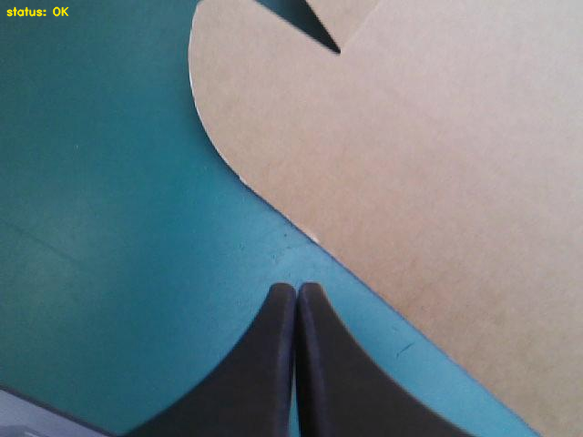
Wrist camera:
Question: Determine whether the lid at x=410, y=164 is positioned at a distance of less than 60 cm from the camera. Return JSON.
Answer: {"answer": true}

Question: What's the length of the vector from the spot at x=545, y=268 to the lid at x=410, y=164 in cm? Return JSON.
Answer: {"answer_cm": 9.5}

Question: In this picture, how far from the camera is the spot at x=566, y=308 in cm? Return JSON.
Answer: {"answer_cm": 25.1}

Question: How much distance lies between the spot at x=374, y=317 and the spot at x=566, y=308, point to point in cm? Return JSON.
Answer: {"answer_cm": 10.4}

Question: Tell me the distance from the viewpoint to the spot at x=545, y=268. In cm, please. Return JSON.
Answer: {"answer_cm": 25.7}

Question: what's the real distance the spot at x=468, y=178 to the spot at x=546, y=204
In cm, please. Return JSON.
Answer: {"answer_cm": 4.5}

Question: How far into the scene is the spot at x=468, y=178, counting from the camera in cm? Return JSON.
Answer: {"answer_cm": 27.5}

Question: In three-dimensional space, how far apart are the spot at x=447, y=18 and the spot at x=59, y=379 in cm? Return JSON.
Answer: {"answer_cm": 33.5}

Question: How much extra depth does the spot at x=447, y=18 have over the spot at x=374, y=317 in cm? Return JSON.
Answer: {"answer_cm": 4.4}

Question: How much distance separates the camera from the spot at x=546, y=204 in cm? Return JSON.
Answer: {"answer_cm": 26.6}

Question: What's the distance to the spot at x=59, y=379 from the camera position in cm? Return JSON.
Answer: {"answer_cm": 27.0}

